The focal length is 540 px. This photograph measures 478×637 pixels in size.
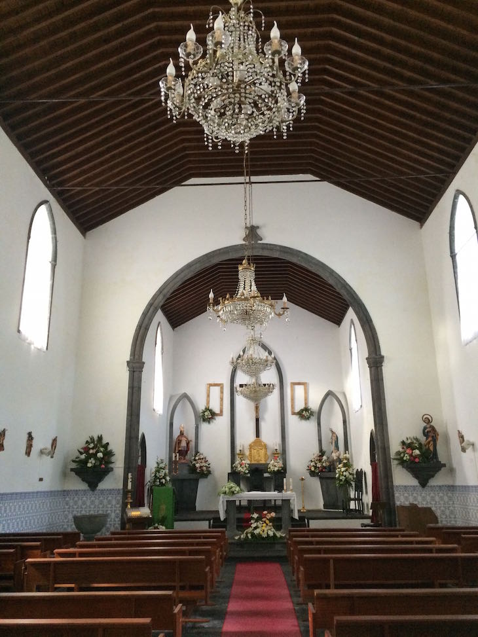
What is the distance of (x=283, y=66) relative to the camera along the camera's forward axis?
29.9ft

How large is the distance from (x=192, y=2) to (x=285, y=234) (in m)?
5.73

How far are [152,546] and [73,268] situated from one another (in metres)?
7.22

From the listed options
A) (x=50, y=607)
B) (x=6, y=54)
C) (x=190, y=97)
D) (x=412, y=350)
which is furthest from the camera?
(x=412, y=350)

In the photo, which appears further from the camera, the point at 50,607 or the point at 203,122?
the point at 203,122

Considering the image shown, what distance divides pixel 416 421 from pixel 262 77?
833cm

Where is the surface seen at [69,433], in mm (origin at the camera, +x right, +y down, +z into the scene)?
(-3565, 2413, 11414)

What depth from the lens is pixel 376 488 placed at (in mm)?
12828

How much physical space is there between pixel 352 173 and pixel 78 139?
226 inches

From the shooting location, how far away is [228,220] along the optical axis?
12.7 meters

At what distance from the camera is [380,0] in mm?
7250

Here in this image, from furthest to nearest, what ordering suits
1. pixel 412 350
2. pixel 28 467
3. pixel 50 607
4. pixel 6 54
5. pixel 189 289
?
1. pixel 189 289
2. pixel 412 350
3. pixel 28 467
4. pixel 6 54
5. pixel 50 607

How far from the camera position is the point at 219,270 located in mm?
15562

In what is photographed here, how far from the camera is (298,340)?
18.3 m

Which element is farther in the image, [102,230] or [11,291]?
[102,230]

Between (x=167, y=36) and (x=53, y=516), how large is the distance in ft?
28.6

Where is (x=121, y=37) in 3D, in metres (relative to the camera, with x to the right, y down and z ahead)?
(-1.73, -4.13, 7.98)

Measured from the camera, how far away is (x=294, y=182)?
12.8m

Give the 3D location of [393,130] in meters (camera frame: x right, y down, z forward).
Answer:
(2.78, -3.38, 9.74)

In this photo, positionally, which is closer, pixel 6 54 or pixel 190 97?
pixel 190 97

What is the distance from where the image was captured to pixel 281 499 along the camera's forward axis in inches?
484

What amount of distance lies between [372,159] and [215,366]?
9.43 metres

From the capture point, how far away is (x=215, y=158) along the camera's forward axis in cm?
1185
